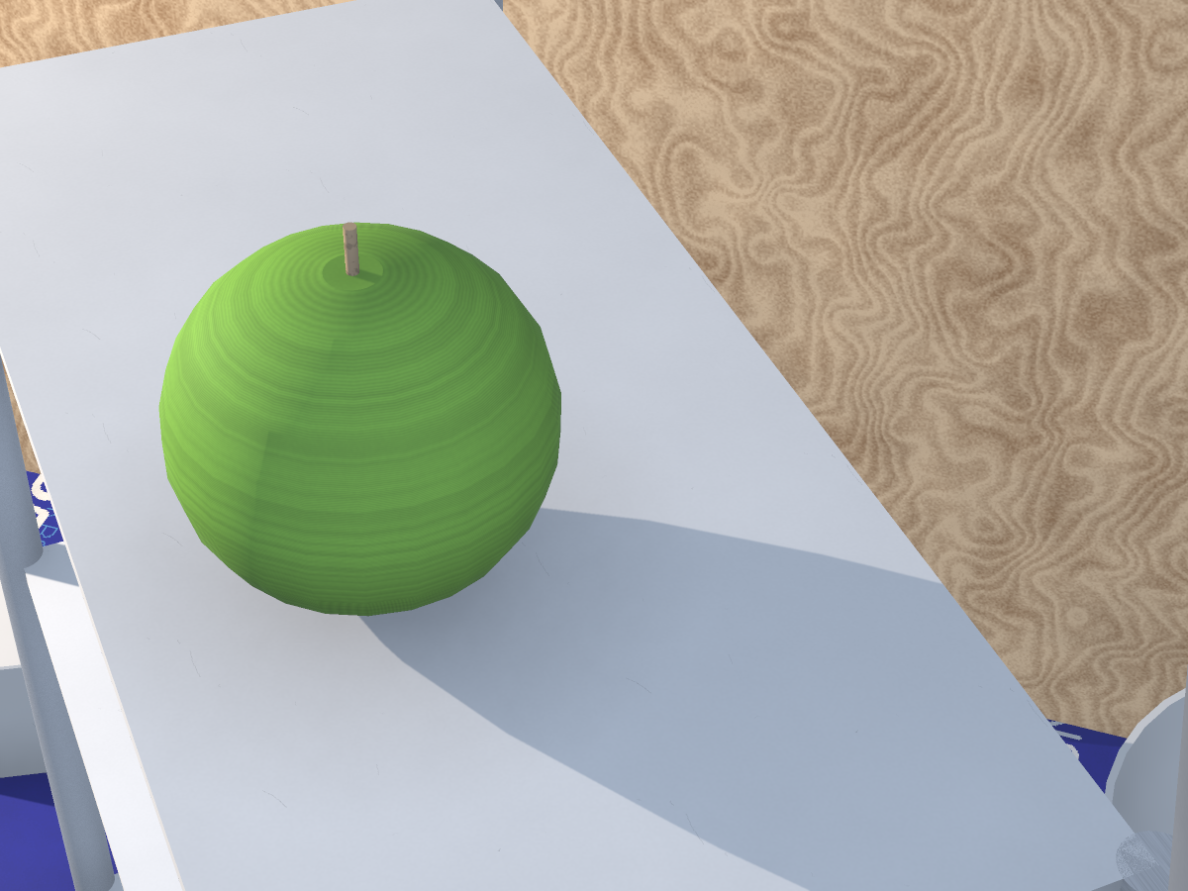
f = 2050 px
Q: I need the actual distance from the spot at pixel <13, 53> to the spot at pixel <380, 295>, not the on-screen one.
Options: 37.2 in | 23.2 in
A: 37.2 in
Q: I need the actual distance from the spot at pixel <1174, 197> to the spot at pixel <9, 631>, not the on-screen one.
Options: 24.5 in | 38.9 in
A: 24.5 in
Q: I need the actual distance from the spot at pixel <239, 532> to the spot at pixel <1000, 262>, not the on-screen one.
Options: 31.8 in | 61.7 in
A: 31.8 in
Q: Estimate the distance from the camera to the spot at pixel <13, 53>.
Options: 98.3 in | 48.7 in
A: 48.7 in
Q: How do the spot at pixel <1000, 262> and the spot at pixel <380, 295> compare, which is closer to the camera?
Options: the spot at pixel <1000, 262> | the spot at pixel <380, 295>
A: the spot at pixel <380, 295>
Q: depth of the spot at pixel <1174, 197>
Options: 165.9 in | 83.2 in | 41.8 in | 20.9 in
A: 41.8 in
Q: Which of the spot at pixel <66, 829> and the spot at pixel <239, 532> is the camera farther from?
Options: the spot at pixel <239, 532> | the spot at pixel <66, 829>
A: the spot at pixel <66, 829>
